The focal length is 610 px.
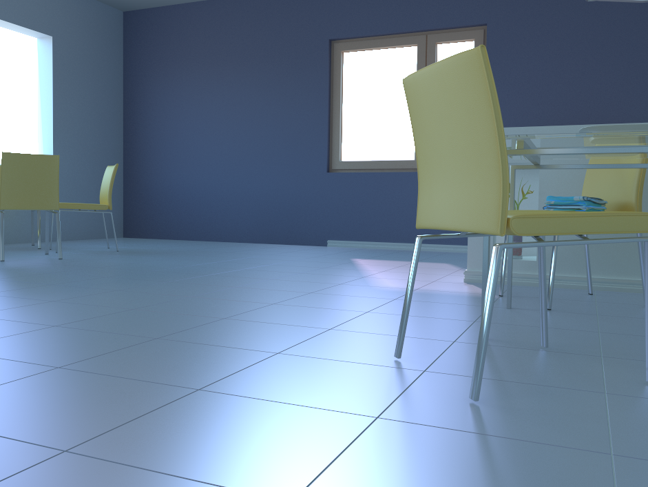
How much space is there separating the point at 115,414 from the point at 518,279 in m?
2.41

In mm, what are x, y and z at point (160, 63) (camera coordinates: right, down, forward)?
(-1761, -1936, 6581)

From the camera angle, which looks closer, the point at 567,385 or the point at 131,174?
the point at 567,385

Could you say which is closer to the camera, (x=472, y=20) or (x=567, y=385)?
(x=567, y=385)

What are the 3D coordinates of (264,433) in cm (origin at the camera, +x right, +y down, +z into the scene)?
(-10, 32, 103)

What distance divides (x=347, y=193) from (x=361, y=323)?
385 centimetres

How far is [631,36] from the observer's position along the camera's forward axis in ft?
15.7

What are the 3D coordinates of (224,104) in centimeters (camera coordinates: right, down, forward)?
(-102, -143, 629)

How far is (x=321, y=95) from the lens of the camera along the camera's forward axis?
5.86 m

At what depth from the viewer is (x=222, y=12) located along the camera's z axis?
6.25 meters

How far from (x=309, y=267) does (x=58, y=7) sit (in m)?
4.08

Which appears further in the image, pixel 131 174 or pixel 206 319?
pixel 131 174

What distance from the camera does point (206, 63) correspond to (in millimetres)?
6349

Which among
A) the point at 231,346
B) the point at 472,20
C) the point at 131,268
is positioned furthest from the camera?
the point at 472,20

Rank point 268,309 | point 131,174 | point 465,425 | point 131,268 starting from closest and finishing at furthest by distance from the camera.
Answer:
point 465,425, point 268,309, point 131,268, point 131,174

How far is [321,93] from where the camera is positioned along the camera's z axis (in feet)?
19.2

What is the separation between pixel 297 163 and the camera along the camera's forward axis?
5.99m

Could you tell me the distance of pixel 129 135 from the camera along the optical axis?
679 cm

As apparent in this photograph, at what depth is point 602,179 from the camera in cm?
264

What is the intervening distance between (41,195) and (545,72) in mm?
3999

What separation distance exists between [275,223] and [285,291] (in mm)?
3410

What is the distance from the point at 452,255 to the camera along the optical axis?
5033 millimetres

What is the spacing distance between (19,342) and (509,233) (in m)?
1.31
